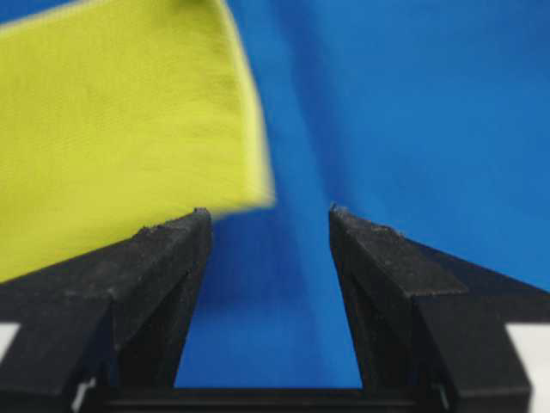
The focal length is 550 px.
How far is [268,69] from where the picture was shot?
0.788 feet

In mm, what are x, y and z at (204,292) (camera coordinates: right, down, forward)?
(-25, 38, 228)

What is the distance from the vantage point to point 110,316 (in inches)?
3.54

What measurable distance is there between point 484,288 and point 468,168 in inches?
5.61

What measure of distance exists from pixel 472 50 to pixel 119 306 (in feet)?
0.661

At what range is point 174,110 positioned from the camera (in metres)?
0.234

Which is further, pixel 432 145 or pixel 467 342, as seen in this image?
pixel 432 145

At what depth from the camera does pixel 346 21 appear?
0.241 metres

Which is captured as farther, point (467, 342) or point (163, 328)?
point (163, 328)

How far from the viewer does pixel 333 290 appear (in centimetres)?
22.4

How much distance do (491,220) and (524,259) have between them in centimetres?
2.0

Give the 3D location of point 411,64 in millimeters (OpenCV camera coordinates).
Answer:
(63, -60, 236)

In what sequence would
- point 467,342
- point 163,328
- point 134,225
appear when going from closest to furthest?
1. point 467,342
2. point 163,328
3. point 134,225

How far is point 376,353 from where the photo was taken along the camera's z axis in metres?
0.127

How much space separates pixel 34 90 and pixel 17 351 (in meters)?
0.173

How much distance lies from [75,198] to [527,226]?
0.187 metres

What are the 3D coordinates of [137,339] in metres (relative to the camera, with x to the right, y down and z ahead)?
(-0.030, 0.032, 0.128)

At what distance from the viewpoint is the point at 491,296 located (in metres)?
0.092

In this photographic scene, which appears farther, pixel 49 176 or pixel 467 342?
pixel 49 176

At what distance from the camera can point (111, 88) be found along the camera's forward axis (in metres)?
0.234

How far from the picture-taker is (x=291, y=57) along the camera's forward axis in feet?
0.788

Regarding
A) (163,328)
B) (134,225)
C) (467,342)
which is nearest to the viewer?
(467,342)

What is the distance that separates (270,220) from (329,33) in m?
0.087
